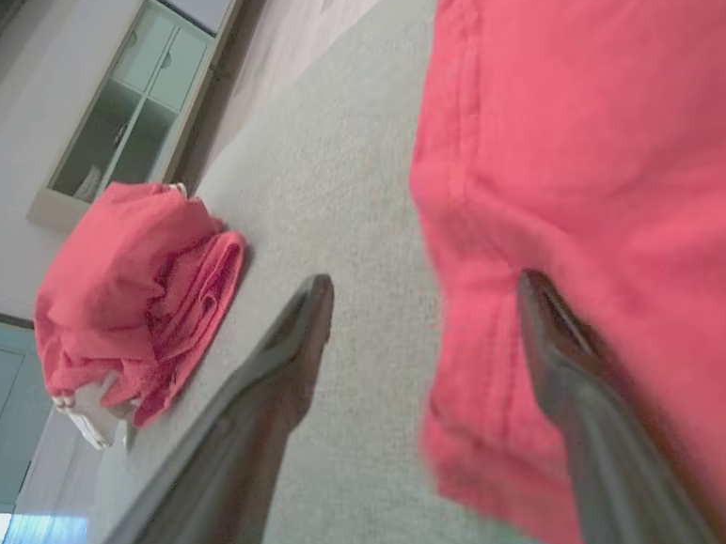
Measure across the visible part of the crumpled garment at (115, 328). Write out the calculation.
Physical size ≈ 18.0 cm
Endpoints: (62, 409), (201, 201)
Apparent size = √((201 - 62)² + (409 - 201)²) = 250 px
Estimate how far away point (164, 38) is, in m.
2.014
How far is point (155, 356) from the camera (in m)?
0.307
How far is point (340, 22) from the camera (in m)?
1.494
